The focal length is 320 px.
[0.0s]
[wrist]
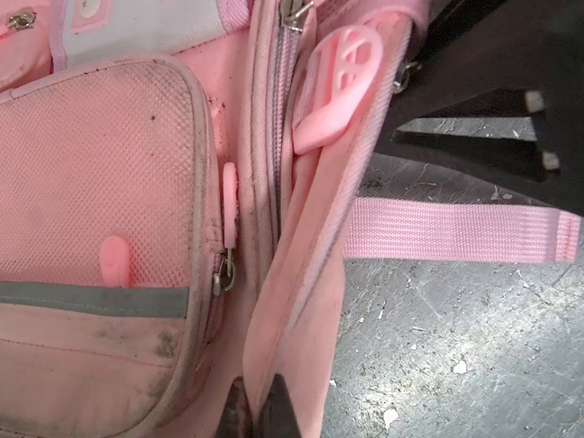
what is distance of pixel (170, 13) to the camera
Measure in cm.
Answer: around 13 cm
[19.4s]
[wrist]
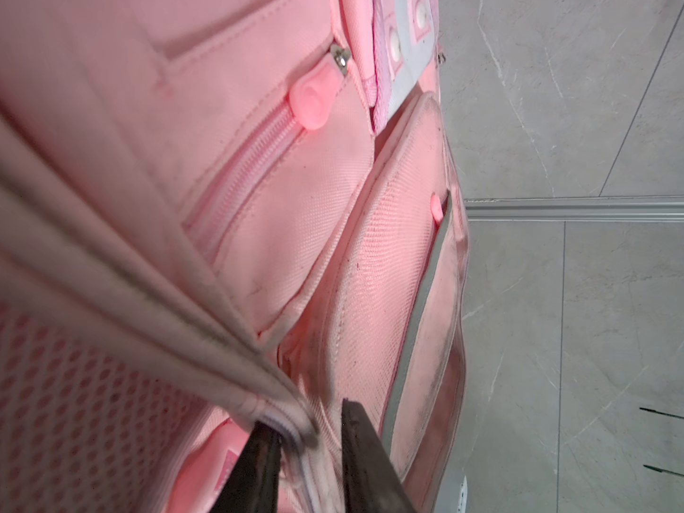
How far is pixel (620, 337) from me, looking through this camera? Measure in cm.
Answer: around 61 cm
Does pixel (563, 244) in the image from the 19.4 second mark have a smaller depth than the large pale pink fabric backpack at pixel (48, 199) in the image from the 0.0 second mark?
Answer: no
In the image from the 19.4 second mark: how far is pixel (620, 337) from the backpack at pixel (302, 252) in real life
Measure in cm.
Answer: around 73 cm
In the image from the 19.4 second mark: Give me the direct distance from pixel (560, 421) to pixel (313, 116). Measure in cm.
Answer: around 72 cm
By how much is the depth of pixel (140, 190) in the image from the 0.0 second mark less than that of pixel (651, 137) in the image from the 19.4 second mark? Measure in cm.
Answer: 38 cm
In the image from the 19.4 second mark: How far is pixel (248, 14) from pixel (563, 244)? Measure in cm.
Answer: around 78 cm
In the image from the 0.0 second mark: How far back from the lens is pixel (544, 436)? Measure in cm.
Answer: around 20 cm
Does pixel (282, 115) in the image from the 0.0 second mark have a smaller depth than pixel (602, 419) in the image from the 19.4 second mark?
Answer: yes
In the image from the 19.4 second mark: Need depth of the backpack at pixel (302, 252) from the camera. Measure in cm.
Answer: around 10 cm
